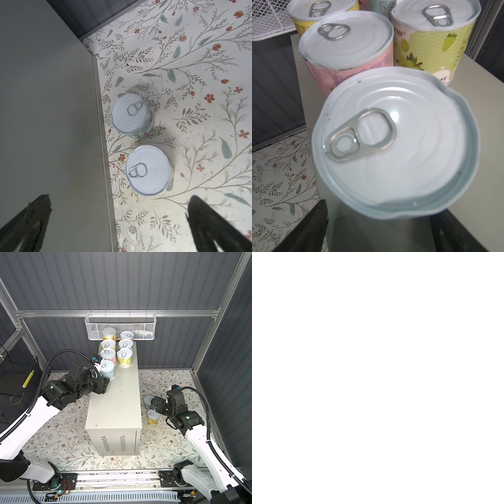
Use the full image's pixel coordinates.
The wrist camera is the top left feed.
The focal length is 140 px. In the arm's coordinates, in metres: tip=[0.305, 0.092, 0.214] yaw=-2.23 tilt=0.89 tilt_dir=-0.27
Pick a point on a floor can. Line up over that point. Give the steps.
Floor can: pixel (149, 169)
Spot straight below the gripper: (157, 187)
Error right in the picture ≈ -0.010 m
Error up in the picture ≈ 0.025 m
Picture right, in the arm's axes = (cos(yaw), sin(yaw)) = (cos(-2.23), sin(-2.23)) = (-0.612, -0.790)
Picture up, in the arm's axes = (-sin(yaw), cos(yaw)) = (0.790, -0.612)
Move = error right · picture right + error up · picture up = -0.010 · (-0.612, -0.790) + 0.025 · (0.790, -0.612) = (0.026, -0.007) m
Goal = tip + move = (0.305, 0.092) + (0.026, -0.007) = (0.331, 0.085) m
Distance to move = √(0.026² + (-0.007)²) = 0.027 m
Lined up before moving (within 0.02 m)? 0.027 ≥ 0.02, so no
